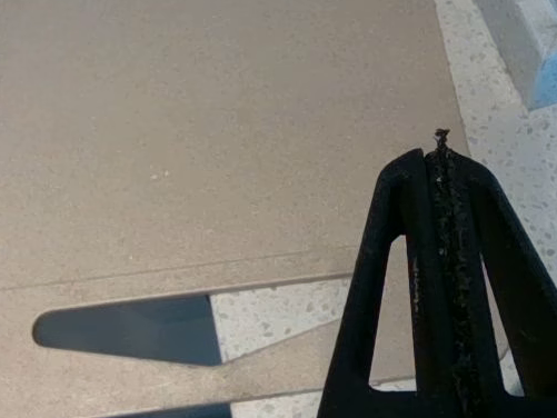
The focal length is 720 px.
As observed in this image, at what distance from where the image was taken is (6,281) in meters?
0.328

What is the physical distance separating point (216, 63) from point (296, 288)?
12.8 centimetres

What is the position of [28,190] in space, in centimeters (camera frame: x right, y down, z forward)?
(-11.5, -0.9, 34.8)

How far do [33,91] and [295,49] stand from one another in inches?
5.25

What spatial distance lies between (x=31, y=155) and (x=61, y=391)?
11.8 cm

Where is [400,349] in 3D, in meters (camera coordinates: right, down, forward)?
(0.049, 0.055, 0.273)

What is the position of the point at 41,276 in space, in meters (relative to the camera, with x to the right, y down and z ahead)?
(-0.102, 0.030, 0.327)

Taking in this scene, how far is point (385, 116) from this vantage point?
33.8 centimetres

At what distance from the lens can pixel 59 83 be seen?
37.3 centimetres

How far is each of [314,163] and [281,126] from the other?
0.026m

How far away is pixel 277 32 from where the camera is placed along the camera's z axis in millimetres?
369

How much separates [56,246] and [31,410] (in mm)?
72

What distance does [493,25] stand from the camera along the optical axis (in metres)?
0.346

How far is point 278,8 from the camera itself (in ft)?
1.234

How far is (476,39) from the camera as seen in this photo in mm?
353

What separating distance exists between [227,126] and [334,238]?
0.261 ft

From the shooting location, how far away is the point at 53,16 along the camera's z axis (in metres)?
0.394

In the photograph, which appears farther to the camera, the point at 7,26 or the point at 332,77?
the point at 7,26

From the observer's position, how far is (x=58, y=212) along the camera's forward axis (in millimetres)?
340
